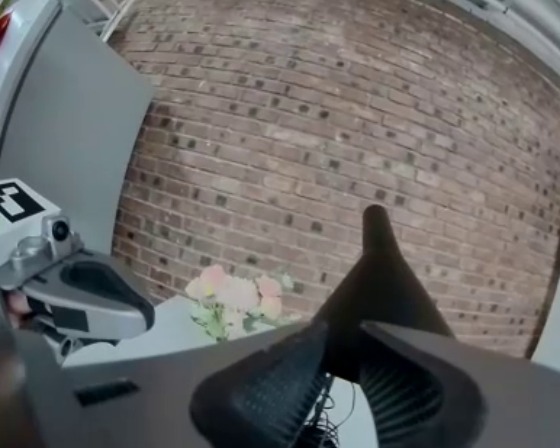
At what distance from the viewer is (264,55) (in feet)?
2.534

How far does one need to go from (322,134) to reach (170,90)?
682mm

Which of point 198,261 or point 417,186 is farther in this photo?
point 198,261

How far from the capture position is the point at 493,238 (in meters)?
0.657

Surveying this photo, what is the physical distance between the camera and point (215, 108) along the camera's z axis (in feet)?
2.668

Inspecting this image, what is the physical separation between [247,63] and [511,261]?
1.483m

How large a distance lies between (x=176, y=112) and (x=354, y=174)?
0.761 meters

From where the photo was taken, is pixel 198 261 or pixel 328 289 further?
pixel 198 261

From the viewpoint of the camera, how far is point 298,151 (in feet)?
2.525

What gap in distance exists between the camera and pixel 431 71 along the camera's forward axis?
660 mm

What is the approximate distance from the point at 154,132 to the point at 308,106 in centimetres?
63.9

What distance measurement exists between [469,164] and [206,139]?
107.4 centimetres

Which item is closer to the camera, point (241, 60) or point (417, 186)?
point (417, 186)

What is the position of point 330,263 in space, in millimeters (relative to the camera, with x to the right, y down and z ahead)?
(177, 144, 776)

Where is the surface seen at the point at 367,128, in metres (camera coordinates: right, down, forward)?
(0.314, -0.363, 0.724)

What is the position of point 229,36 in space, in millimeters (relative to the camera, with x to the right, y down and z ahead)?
(-269, -796, 795)

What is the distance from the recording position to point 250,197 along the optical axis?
0.807 meters

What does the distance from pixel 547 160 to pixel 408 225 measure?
0.962 meters

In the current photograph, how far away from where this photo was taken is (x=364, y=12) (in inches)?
27.17

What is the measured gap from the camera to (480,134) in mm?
639

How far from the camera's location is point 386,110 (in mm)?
707
